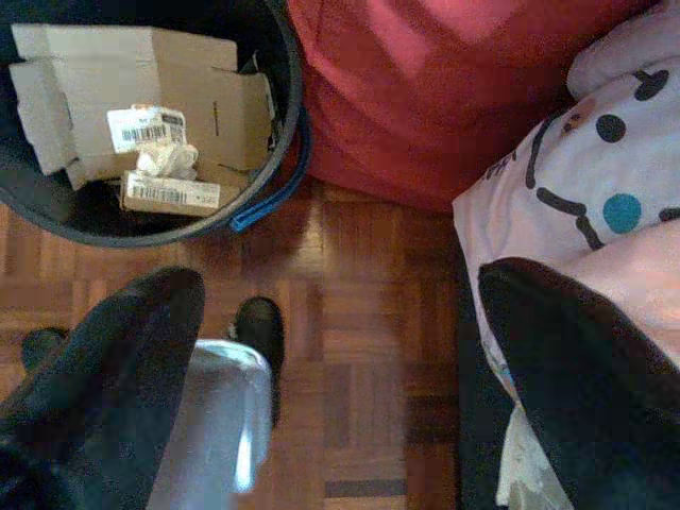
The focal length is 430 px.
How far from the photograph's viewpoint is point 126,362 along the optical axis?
0.211ft

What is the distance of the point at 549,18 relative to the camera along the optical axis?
0.306 m

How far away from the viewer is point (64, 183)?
1.481 feet

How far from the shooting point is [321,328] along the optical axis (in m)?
0.640

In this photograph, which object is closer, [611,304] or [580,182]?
[611,304]

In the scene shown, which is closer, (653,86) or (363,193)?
(653,86)

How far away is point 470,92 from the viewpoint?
38.4cm

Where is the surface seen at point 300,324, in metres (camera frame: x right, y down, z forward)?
(-0.055, 0.112, 0.639)

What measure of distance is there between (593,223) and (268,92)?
34.3 centimetres

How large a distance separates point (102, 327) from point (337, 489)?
0.646 m

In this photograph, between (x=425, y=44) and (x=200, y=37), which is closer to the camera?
(x=425, y=44)

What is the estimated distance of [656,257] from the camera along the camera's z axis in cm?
22.9

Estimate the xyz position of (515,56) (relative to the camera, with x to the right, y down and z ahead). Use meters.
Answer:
(0.146, -0.157, 0.342)

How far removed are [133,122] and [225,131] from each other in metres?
0.118

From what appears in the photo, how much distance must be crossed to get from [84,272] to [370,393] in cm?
46.4

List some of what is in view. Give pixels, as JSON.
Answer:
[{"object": "round black bin", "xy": [279, 128]}]

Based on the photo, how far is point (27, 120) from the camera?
1.317 ft

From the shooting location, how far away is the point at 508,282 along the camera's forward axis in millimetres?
91
